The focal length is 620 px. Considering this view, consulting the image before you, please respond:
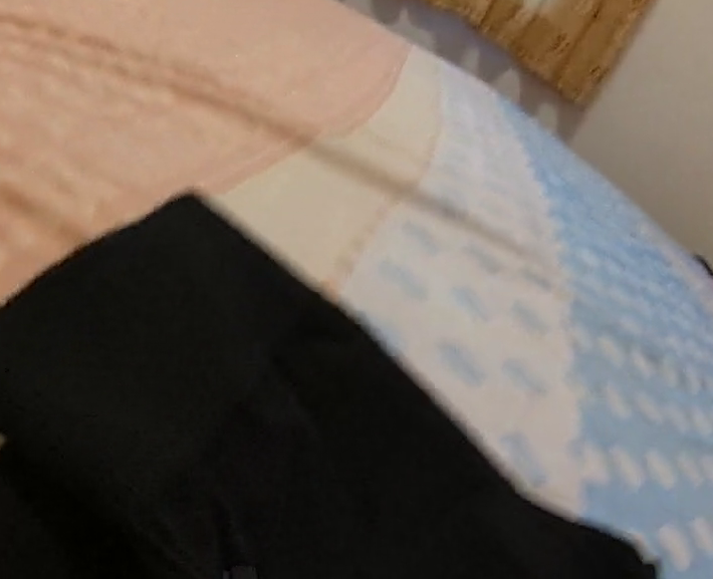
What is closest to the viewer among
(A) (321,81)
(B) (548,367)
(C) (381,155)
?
(B) (548,367)

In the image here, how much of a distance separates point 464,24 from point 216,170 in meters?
2.213

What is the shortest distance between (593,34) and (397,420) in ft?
7.711

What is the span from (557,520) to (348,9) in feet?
4.625

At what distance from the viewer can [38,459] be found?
0.099 metres

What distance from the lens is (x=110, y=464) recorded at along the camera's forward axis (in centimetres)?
10.5

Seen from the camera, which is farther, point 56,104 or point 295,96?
point 295,96

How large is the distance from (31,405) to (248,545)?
56 millimetres

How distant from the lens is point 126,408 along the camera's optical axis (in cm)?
11.7

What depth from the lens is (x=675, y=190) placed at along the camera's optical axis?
90.54 inches

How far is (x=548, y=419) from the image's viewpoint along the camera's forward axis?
315 millimetres

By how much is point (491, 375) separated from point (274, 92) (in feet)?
0.913

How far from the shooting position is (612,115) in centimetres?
225.1

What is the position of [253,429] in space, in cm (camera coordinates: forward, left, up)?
(14.0, 2.4, -3.3)

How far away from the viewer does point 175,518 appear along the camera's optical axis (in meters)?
0.107

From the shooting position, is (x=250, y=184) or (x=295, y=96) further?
(x=295, y=96)

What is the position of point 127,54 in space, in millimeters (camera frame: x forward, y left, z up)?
(362, 137, 159)

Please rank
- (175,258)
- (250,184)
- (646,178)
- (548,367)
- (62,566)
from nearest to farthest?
(62,566), (175,258), (250,184), (548,367), (646,178)

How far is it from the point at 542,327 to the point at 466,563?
0.258 m

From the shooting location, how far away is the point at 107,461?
0.105 m

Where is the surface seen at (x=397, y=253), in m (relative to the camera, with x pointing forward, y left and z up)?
(0.355, -0.024, 0.021)

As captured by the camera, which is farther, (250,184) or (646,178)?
(646,178)

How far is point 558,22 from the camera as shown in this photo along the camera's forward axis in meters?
2.089
